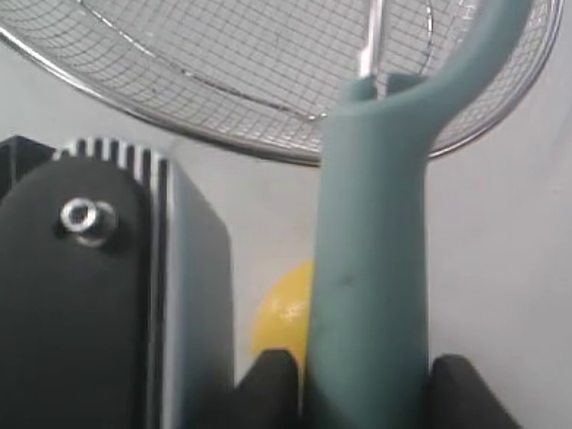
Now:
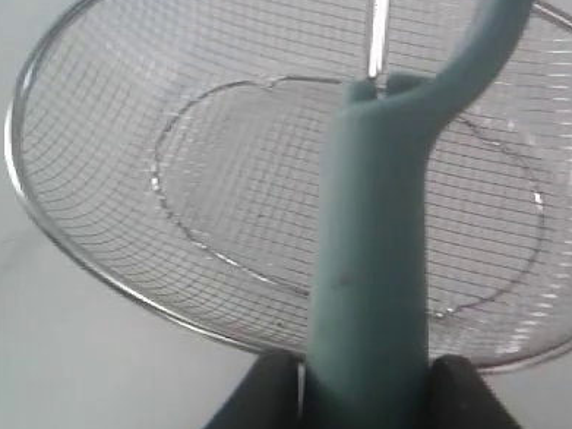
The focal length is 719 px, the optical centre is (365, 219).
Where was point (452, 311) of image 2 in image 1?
[327, 117]
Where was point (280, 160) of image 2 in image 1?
out of view
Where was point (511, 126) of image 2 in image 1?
out of view
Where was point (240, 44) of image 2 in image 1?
out of view
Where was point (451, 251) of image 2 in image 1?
[337, 60]
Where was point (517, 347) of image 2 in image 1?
hidden
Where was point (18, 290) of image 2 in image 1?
out of view
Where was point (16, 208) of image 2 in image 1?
out of view
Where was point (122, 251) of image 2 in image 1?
out of view
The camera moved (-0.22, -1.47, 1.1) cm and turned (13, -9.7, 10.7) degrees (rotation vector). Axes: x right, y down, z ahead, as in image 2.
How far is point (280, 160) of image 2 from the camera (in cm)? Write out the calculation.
Same point in image 1: out of view, so can't triangulate
Depth by eye ≈ 39.8 cm
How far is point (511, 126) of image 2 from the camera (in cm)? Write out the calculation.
Same point in image 1: out of view, so can't triangulate
Depth by eye ≈ 38.9 cm
